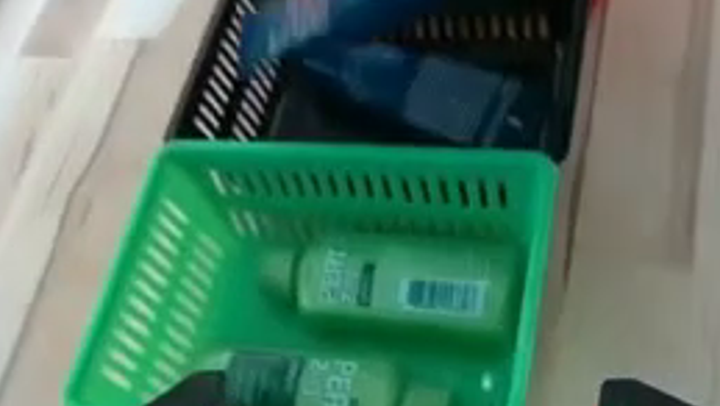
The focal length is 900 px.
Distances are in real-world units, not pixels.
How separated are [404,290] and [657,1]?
19.0cm

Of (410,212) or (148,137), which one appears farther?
(148,137)

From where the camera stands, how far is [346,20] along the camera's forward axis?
31.9 cm

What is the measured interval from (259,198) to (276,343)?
0.058 m

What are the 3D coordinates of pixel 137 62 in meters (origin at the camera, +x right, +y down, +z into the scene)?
(-0.117, -0.073, 0.473)

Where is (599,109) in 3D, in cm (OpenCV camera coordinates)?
(10.1, -3.9, 38.7)

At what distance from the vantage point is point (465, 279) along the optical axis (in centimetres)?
32.4

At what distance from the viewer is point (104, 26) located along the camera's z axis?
19.51 inches

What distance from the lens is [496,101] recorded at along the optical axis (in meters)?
0.385

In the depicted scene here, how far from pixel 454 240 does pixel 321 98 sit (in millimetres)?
115

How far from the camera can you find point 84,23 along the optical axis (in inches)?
19.73

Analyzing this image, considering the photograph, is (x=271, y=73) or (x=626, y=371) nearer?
(x=626, y=371)

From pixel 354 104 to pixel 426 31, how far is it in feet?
0.167

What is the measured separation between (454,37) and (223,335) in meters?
0.171

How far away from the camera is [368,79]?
397 mm

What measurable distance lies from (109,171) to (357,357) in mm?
177

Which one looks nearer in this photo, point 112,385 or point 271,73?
point 112,385

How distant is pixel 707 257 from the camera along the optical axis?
0.338 meters

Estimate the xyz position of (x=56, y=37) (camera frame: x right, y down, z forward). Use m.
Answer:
(-0.168, -0.091, 0.499)

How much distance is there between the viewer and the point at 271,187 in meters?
0.353

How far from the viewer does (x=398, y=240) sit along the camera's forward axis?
1.123 ft
